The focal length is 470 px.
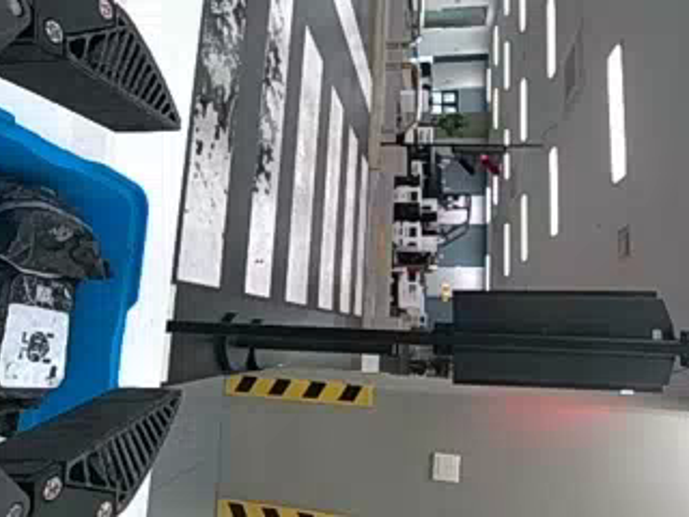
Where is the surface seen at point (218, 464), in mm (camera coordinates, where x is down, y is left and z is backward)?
(1065, 652, -2418)

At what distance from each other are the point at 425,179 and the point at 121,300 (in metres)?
7.447

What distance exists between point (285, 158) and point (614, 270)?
2.901 m

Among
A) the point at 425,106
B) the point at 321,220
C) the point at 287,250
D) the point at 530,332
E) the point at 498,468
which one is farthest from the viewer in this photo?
the point at 425,106

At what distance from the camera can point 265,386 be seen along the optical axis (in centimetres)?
245.9

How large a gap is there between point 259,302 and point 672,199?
2.850 meters

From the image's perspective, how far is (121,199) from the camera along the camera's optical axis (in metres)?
0.460

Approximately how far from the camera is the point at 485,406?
2.176 meters

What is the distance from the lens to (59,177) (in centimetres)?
41.0

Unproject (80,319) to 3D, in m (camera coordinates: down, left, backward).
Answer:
(0.059, 0.255, -0.451)

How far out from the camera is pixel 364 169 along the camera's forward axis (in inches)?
257.15

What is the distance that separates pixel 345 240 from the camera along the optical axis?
17.959ft

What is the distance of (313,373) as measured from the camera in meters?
2.658

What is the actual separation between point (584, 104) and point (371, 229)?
10.455 feet

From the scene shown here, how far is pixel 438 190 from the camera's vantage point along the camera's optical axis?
7.576 meters

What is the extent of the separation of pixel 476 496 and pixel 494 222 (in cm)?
584.9

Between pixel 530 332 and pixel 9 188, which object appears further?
pixel 530 332

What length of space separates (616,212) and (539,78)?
11.115ft

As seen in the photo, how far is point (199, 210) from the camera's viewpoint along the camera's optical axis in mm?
2203

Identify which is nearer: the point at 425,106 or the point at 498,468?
the point at 498,468

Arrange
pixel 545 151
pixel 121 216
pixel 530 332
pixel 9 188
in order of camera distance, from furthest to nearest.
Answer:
1. pixel 545 151
2. pixel 530 332
3. pixel 121 216
4. pixel 9 188

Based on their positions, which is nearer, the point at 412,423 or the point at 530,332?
the point at 530,332

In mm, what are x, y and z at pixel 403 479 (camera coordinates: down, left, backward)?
(1040, -278, -2193)
